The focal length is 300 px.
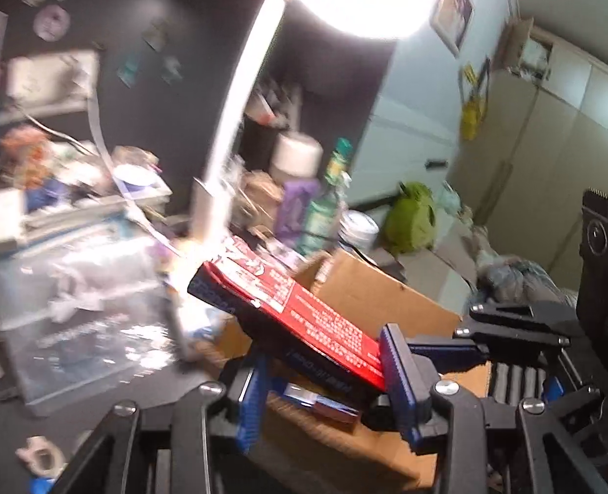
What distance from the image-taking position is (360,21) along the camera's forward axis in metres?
0.298

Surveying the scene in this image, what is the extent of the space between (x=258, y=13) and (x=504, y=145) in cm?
252.2

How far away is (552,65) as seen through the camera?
5.023 feet

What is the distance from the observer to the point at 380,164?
0.954 m

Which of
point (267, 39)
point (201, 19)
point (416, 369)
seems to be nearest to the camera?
point (416, 369)

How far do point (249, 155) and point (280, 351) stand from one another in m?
0.567

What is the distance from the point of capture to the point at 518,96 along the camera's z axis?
182.8 cm

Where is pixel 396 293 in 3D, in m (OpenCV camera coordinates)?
(0.094, 0.047, 0.292)

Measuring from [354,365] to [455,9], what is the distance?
1637 millimetres

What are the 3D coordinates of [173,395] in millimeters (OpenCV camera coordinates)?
(-153, 167, 292)

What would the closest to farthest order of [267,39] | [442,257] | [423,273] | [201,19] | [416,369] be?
1. [416,369]
2. [267,39]
3. [201,19]
4. [423,273]
5. [442,257]

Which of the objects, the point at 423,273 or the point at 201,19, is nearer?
the point at 201,19

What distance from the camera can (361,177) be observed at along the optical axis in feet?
2.891

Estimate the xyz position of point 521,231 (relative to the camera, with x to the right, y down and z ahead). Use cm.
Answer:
(187.5, -14.7, 211.3)

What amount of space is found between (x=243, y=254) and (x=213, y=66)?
0.517 metres

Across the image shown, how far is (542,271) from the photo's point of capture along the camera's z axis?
122.8cm

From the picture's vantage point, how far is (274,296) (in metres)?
0.104

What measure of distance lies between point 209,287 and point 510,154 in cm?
273.2

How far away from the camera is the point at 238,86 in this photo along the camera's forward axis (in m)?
0.368

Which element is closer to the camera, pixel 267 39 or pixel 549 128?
pixel 267 39

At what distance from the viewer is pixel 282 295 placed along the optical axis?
108 mm

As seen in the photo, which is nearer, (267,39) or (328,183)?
(267,39)

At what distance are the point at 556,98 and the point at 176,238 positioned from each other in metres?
2.854
